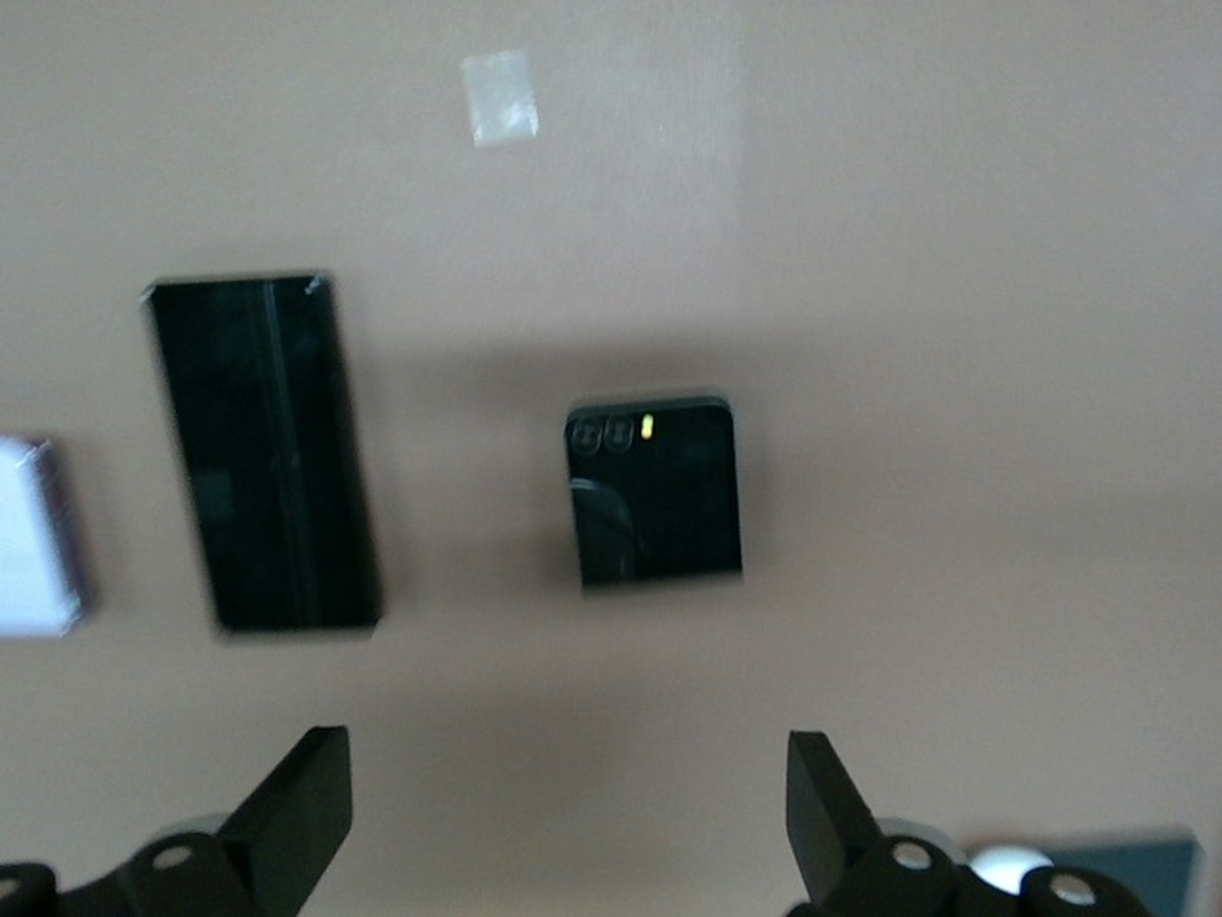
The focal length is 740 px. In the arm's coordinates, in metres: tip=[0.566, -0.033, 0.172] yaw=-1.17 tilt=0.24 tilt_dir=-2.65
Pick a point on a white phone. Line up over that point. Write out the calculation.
White phone: pixel (33, 533)
Spot straight below the gripper: (582, 493)
Error right in the picture ≈ -0.238 m
Error up in the picture ≈ -0.013 m
Picture right, in the arm's axes = (cos(yaw), sin(yaw)) = (cos(-1.17), sin(-1.17)) = (0.390, -0.921)
Picture up, in the arm's axes = (-sin(yaw), cos(yaw)) = (0.921, 0.390)
Move = error right × picture right + error up × picture up = -0.238 × (0.390, -0.921) + (-0.013) × (0.921, 0.390) = (-0.105, 0.214) m
Target = tip + move = (0.566, -0.033) + (-0.105, 0.214) = (0.461, 0.181) m
Length of the move = √((-0.105)² + 0.214²) = 0.238 m
Lined up already (within 0.02 m)? 0.238 ≥ 0.02, so no
